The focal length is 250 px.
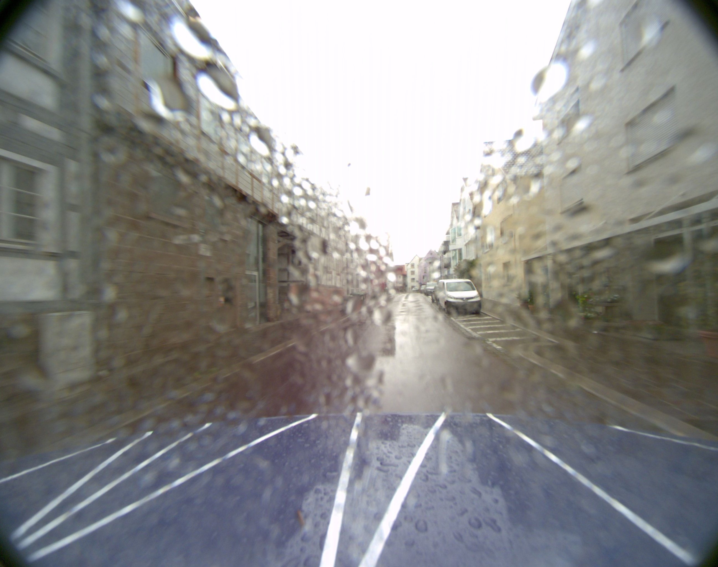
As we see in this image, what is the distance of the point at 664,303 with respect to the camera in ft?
22.4

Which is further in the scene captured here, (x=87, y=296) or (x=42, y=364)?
(x=87, y=296)

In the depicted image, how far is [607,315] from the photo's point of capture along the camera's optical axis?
760 centimetres

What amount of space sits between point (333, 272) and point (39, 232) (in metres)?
15.5

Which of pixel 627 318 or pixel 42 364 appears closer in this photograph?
pixel 42 364

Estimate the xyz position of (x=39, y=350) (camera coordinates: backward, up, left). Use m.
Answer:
(-3.46, -0.88, 4.40)

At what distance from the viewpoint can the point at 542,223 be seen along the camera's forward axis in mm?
14008

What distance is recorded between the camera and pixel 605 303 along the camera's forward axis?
692cm

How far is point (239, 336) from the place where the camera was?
332 inches

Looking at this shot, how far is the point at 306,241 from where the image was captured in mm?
14497

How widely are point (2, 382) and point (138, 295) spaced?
215 centimetres

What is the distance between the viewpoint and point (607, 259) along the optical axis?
7.50 meters

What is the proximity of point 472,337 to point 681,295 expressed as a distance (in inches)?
176

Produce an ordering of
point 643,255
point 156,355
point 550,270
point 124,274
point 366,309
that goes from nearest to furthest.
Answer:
point 124,274 → point 156,355 → point 643,255 → point 550,270 → point 366,309

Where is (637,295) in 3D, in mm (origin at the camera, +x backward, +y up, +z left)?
(-6622, -241, -7272)

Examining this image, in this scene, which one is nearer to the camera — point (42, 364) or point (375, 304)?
point (42, 364)

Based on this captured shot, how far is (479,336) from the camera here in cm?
843

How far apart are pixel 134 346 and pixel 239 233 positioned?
4.66 m

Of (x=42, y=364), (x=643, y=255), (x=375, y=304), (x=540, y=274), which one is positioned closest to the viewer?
(x=42, y=364)

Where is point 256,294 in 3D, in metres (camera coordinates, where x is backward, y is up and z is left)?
(-9.88, -0.31, 4.07)

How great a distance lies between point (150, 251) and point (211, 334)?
2.75 meters

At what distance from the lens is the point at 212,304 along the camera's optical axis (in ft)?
23.8

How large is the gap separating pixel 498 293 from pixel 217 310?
58.1 feet
